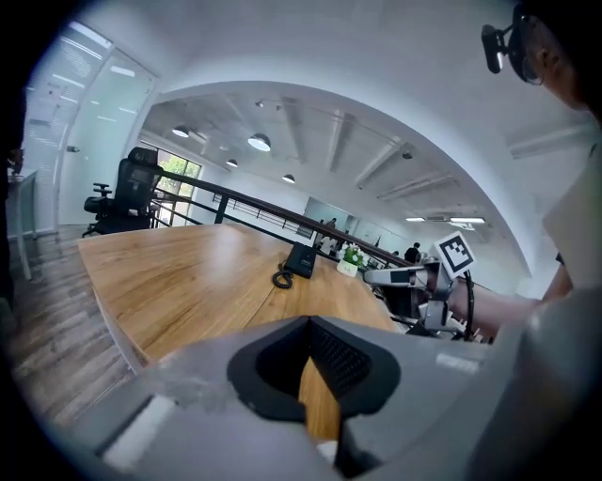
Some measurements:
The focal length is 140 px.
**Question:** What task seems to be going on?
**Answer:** using hand-held grippers at a table

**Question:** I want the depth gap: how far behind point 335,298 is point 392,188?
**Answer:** 12.0 feet

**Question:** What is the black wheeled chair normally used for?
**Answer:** sitting at a desk

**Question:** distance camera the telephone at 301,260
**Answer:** 2.0 feet

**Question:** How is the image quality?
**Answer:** The room is brightly lit, but the wide-angle view is distorted with dark corners.

